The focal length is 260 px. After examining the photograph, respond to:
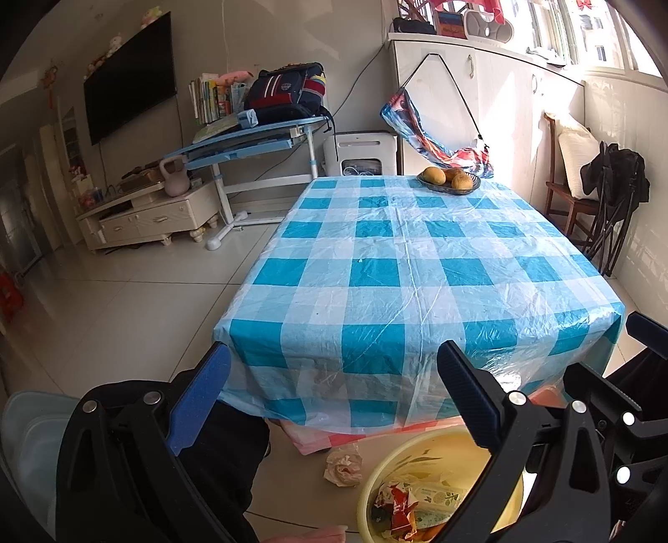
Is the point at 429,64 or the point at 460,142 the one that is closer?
the point at 429,64

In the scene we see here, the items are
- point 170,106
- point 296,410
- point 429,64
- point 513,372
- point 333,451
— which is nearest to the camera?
point 513,372

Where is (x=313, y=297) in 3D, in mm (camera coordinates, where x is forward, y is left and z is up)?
(262, 20, -26)

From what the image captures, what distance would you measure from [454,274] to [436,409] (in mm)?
159

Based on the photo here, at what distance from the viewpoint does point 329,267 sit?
0.30 m

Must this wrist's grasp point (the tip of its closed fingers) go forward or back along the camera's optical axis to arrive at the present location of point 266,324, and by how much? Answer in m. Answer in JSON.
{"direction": "forward", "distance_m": 0.103}

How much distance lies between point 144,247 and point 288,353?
6.195 ft

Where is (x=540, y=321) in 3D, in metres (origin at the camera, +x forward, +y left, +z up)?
(0.185, -0.201, -0.049)

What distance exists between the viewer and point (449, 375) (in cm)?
9.6

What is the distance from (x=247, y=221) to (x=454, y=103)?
4.439 ft

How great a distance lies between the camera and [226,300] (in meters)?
0.96

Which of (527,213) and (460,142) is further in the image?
(460,142)

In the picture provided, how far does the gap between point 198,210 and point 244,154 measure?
556 millimetres

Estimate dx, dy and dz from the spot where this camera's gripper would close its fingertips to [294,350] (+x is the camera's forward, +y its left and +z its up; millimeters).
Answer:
(92, 34, -36)

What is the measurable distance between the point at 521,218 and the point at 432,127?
877 millimetres

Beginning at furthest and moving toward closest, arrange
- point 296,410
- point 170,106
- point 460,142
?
point 170,106 > point 460,142 > point 296,410

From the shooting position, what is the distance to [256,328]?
9.15 inches

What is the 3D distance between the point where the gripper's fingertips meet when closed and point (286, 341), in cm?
10.5

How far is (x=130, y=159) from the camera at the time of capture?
4.888ft

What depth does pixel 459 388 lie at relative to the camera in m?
0.09

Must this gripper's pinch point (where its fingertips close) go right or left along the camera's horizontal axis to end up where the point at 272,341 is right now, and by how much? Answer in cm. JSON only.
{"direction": "left", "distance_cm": 5.5}

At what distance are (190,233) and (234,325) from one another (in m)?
1.42

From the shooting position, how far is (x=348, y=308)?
0.792 ft

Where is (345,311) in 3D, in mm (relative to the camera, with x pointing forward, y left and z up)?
(238, -12, -38)

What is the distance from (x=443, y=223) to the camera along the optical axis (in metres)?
0.38

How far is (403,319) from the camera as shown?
22.2 centimetres

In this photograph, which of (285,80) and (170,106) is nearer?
(285,80)
